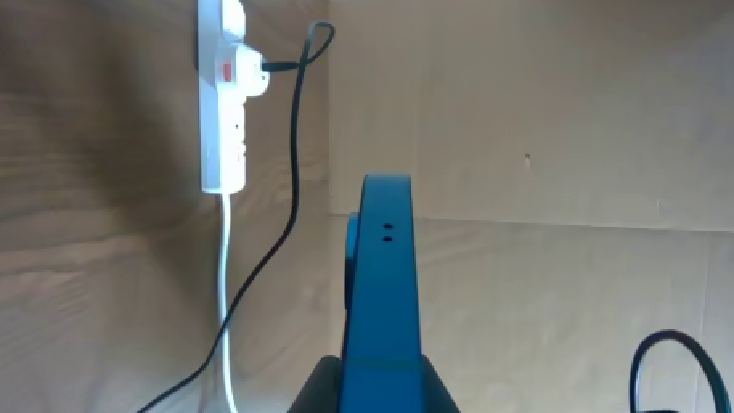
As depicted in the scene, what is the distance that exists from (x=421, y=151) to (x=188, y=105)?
510 mm

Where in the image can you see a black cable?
[293,200]

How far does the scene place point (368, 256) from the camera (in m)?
0.104

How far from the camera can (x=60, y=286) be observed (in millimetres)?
358

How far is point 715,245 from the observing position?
83.2 cm

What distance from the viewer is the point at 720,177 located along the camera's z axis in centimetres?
81.4

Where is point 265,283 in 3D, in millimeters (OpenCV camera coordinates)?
(-139, 106, 720)

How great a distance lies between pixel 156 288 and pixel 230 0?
0.964 feet

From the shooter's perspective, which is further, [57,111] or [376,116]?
[376,116]

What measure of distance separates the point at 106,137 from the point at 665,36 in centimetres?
80.5

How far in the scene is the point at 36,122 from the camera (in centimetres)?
33.2

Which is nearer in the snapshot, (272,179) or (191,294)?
(191,294)

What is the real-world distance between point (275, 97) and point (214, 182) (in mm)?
230

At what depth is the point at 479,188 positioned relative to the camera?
922mm

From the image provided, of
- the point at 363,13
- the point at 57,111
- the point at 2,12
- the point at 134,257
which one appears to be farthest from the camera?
the point at 363,13

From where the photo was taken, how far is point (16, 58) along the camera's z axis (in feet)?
1.034

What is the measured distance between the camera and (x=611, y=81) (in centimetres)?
83.4

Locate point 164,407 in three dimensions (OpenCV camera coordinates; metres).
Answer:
(-0.191, 0.189, 0.490)
